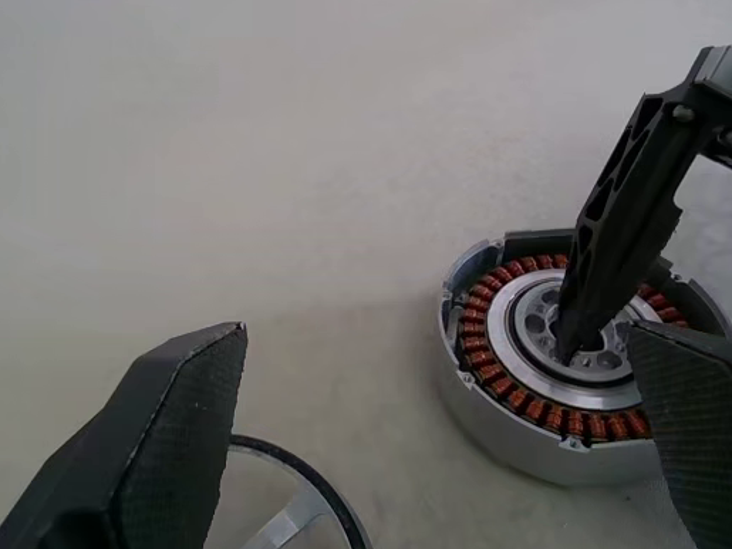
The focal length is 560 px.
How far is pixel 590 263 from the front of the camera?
5.12 inches

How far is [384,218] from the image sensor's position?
0.662 feet

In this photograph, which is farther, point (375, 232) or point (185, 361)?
point (375, 232)

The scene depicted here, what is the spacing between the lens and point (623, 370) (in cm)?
12.7

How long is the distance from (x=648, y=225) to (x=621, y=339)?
30 millimetres

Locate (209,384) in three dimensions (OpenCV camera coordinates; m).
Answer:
(-0.022, 0.016, 0.079)

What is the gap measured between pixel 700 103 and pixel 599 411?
7.0 cm

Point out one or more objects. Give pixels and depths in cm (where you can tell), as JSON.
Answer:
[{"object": "spoked rotor", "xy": [287, 542]}, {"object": "motor housing", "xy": [501, 371], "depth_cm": 12.9}]

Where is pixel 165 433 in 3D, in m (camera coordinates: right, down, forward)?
(-0.023, 0.018, 0.063)

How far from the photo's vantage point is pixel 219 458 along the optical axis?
85 mm

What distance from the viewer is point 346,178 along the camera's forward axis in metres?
0.220

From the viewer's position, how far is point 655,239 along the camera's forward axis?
12.4cm

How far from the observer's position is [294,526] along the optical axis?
8.4 cm

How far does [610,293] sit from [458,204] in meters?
0.087

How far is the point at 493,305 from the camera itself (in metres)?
0.145

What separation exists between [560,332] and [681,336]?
5.1 centimetres

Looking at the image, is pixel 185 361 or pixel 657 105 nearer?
pixel 185 361

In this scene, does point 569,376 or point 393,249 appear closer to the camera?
point 569,376
